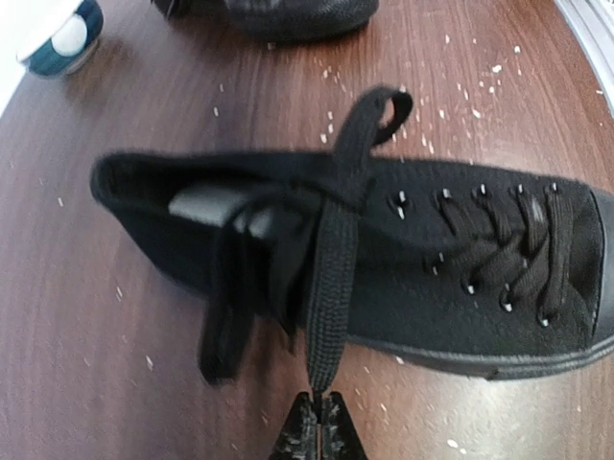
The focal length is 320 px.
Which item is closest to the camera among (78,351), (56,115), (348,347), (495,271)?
(495,271)

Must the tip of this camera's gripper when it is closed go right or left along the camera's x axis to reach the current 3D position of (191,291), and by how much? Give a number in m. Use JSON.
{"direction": "left", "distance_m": 0.067}

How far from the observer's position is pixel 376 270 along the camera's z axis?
0.112 meters

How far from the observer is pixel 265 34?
0.197 metres

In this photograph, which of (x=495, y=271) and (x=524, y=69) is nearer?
(x=495, y=271)

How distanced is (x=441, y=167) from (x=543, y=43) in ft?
0.606

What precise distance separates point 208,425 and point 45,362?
147 mm

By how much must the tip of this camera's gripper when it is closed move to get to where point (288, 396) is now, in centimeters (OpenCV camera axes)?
(-1.4, 2.1, 4.7)

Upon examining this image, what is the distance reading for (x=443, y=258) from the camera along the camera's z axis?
0.097m

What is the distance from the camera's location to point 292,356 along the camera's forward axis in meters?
0.145

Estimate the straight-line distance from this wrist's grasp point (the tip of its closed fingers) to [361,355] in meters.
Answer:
0.050

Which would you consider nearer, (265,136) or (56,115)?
(265,136)

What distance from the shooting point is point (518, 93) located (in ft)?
0.535

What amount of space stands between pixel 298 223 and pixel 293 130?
111 mm

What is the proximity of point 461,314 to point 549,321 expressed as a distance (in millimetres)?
35

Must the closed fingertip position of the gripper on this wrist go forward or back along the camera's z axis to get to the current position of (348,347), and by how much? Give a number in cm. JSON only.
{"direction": "forward", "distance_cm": 4.8}

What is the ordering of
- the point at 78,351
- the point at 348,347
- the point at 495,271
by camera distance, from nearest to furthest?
the point at 495,271
the point at 348,347
the point at 78,351

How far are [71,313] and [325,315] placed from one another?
199 millimetres

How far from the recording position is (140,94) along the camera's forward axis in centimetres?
22.1

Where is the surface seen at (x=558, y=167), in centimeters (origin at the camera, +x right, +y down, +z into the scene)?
(13.9, -4.2, 14.6)

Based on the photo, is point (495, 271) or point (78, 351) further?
point (78, 351)

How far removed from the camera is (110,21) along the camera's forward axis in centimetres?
28.8

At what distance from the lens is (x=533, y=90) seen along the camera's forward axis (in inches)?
6.37

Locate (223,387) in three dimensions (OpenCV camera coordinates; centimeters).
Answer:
(-4.6, 7.4, 14.5)

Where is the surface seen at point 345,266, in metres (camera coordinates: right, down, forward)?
(0.007, 0.007, 0.079)

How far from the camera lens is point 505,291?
0.323 ft

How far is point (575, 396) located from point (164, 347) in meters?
0.218
